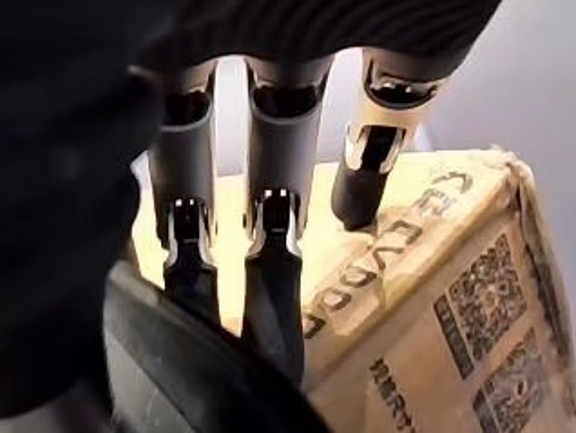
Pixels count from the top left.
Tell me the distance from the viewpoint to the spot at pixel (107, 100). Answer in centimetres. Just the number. 6.0
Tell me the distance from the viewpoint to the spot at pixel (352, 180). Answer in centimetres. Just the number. 17.7
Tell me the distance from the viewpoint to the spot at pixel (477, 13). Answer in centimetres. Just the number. 9.8
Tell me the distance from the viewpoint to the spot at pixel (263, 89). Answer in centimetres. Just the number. 13.1
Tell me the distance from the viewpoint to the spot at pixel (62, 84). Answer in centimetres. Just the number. 5.3
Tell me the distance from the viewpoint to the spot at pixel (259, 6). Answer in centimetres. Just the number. 8.4
